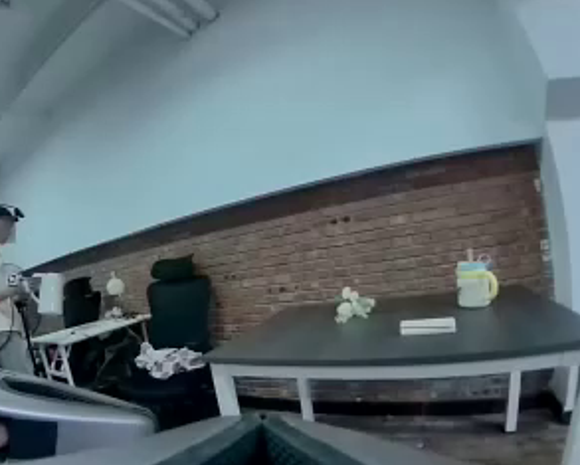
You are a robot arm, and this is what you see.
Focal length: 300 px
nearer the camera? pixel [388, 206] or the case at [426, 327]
the case at [426, 327]
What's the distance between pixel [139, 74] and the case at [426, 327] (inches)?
100 in
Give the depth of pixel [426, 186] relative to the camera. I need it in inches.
60 in
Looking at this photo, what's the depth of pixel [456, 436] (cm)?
121 cm
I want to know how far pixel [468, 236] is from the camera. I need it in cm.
144 cm
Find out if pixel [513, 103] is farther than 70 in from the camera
nope
